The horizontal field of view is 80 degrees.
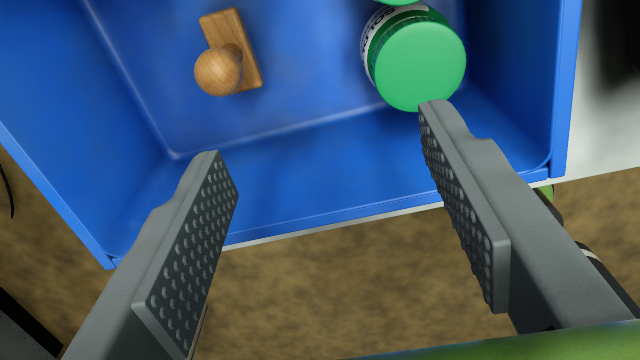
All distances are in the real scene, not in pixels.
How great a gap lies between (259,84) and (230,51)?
0.124 feet

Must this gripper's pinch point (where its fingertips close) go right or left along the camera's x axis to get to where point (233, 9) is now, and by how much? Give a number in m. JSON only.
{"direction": "left", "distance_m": 0.064}

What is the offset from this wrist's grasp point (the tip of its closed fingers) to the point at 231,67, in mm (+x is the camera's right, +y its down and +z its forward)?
(-58, -60, 100)

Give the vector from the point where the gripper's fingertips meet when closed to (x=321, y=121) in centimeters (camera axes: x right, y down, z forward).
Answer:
(0.1, -4.0, 19.7)

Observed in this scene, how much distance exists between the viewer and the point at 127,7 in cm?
29.2

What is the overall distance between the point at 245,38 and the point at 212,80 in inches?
2.54

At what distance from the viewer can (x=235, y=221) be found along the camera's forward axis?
0.27 m

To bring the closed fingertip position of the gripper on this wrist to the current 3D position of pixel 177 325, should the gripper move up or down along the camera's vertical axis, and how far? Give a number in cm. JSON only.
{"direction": "down", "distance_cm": 4.9}

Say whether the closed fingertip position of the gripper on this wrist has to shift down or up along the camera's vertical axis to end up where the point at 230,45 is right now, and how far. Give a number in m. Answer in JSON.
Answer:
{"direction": "up", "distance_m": 0.088}

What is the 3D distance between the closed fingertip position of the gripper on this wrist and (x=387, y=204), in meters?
0.11

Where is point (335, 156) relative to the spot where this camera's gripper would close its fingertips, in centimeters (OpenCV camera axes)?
(1.2, -0.5, 15.2)

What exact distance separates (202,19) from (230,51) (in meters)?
0.03

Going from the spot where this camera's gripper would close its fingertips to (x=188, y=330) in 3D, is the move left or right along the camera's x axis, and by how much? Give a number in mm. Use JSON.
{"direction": "left", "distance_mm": 34}

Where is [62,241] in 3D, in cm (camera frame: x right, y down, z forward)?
(-100.5, 24.0, 148.1)

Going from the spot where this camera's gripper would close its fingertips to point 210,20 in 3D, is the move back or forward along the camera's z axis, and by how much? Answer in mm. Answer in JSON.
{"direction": "forward", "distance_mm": 135}

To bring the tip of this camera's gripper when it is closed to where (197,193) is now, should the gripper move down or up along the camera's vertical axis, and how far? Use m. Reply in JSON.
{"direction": "down", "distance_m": 0.017}

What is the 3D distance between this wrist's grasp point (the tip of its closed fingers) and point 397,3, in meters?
0.13

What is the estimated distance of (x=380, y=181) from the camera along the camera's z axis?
25.9cm

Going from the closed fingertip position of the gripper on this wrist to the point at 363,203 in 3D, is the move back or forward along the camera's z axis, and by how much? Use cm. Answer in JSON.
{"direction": "forward", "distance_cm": 10.0}

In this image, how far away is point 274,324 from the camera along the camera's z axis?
1761 millimetres
